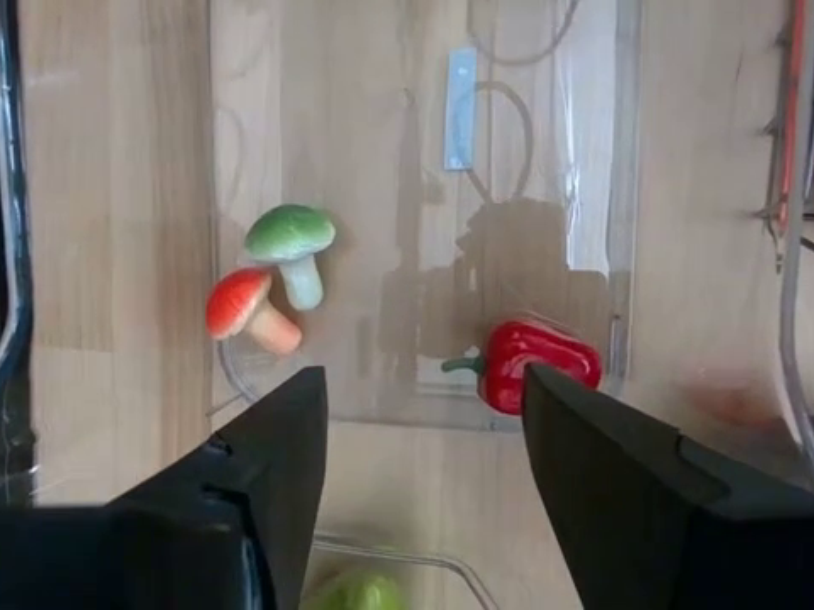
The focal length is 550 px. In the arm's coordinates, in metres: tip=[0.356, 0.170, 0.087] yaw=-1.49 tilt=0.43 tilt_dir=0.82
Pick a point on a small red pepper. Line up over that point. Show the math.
Small red pepper: pixel (528, 339)
Spot straight below the gripper: (469, 350)
Error right in the image ≈ 0.020 m
Error up in the image ≈ 0.007 m
Image right, in the arm's axes = (cos(yaw), sin(yaw)) = (cos(-1.49), sin(-1.49)) = (0.081, -0.997)
Image up, in the arm's axes = (-sin(yaw), cos(yaw)) = (0.997, 0.081)
Move = error right × image right + error up × image up = 0.020 × (0.081, -0.997) + 0.007 × (0.997, 0.081) = (0.009, -0.019) m
New position = tip + move = (0.356, 0.170) + (0.009, -0.019) = (0.365, 0.151) m
Length of the move = √(0.009² + (-0.019)²) = 0.021 m
Lined up before moving (within 0.02 m)? 0.021 ≥ 0.02, so no
